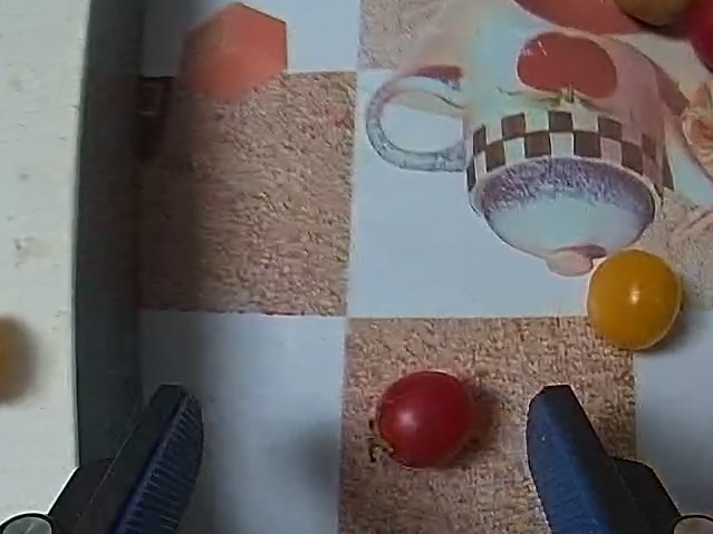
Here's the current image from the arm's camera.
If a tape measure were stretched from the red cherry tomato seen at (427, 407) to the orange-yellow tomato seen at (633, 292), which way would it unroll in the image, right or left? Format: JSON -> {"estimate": "right"}
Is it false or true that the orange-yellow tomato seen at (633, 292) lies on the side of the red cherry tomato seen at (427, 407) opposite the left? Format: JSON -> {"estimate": "true"}
